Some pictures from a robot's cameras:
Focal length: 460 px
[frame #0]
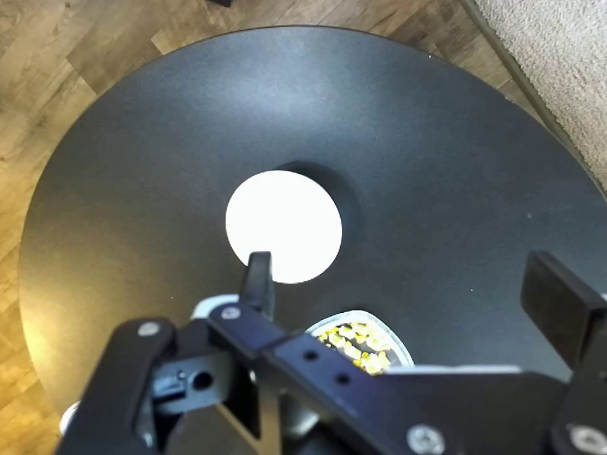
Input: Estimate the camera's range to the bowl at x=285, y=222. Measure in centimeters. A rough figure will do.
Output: 71 cm.
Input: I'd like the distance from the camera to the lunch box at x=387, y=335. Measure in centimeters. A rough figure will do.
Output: 68 cm.
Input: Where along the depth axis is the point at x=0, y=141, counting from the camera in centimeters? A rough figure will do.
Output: 166 cm.
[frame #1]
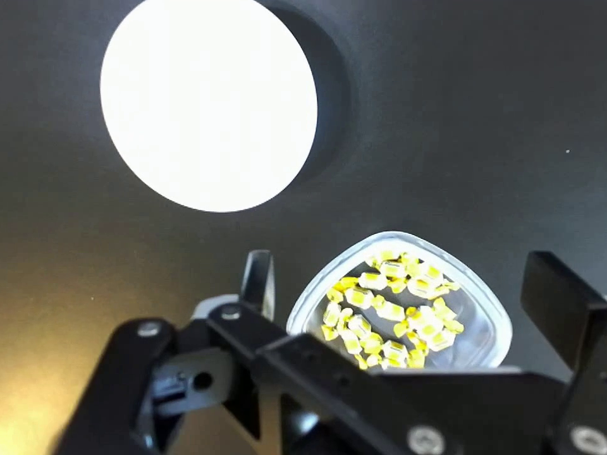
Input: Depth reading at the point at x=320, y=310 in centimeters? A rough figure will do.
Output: 47 cm.
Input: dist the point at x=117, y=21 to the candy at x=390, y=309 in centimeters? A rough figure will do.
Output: 36 cm.
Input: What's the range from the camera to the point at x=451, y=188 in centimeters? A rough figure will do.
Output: 42 cm.
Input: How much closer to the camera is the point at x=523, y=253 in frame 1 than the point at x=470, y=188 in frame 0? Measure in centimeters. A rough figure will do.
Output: 22 cm.
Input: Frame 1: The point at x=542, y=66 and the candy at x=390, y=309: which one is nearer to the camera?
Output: The point at x=542, y=66.
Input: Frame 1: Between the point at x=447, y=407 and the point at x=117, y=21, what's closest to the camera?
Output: The point at x=447, y=407.
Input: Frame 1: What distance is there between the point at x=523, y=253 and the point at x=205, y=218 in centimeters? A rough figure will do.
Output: 30 cm.
